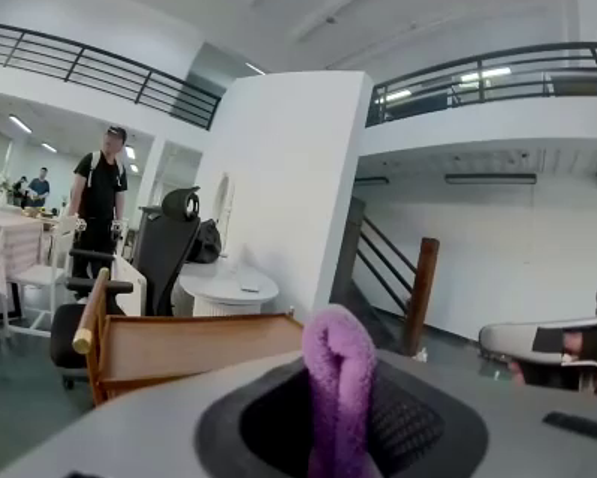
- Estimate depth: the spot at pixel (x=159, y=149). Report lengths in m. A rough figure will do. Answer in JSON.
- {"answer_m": 3.48}
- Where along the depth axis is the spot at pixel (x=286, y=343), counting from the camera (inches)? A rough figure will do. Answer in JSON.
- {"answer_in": 23}
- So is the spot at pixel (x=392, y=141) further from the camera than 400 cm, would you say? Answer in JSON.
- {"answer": false}
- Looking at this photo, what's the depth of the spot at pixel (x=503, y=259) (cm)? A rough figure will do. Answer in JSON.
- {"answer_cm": 205}
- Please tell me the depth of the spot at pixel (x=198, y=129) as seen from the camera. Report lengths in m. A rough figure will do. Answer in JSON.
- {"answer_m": 3.84}
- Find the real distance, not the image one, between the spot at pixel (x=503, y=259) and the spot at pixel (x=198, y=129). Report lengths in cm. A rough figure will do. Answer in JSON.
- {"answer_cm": 520}
